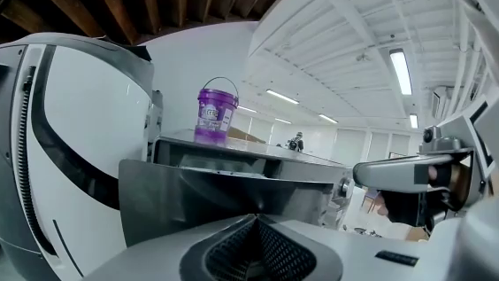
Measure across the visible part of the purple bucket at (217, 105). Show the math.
Real size ≈ 12.7 cm
Edge pixels: (199, 108), (233, 111)
Apparent size = √((233 - 199)² + (111 - 108)²) = 34 px
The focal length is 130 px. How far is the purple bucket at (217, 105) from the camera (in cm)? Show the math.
Distance = focal length × real size / apparent size = 130 × 12.7 / 34 = 48.6 cm
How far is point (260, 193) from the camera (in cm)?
11.4
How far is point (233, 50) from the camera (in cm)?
148.4
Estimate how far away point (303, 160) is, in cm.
26.6
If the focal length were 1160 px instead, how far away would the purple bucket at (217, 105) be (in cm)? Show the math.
Distance = focal length × real size / apparent size = 1160 × 12.7 / 34 = 433.3 cm
